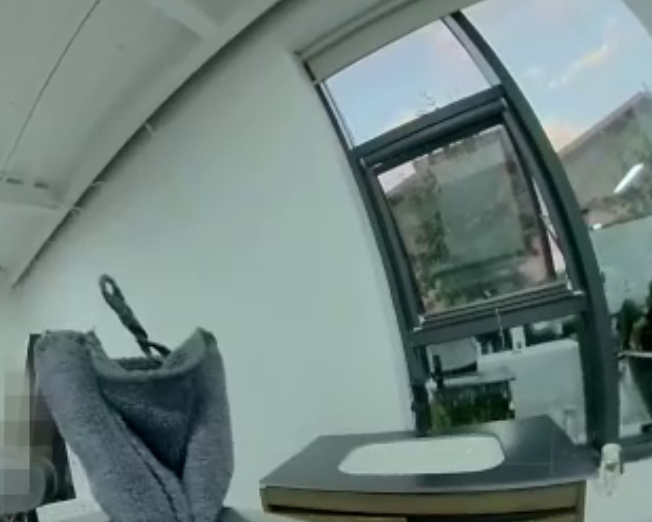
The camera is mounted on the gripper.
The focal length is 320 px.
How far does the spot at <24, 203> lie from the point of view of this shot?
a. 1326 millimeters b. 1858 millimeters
b
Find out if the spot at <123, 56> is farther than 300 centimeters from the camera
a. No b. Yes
a
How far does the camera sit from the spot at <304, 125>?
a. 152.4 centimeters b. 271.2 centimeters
a
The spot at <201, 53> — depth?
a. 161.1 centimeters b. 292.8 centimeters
a
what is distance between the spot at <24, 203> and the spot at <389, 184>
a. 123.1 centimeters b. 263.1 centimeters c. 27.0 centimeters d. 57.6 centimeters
b
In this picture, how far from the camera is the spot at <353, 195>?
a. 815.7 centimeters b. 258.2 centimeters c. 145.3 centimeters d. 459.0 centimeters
c
